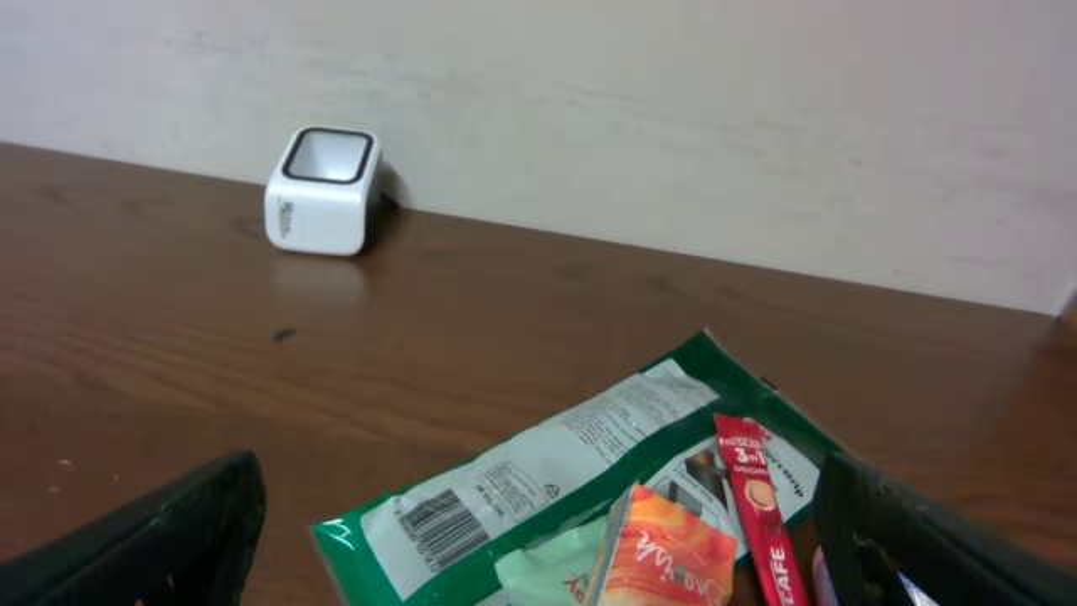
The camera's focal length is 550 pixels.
Prompt: Ignore everything else; how wide is the white barcode label near 443,527, in m?
Response: 0.028

Prompt: Of the white barcode label near 443,527 and the packet near 737,430, which sits deeper in the scene?
Response: packet

Prompt: how far apart the packet near 737,430 and the white barcode label near 443,527
Report lengths in m.
Response: 0.173

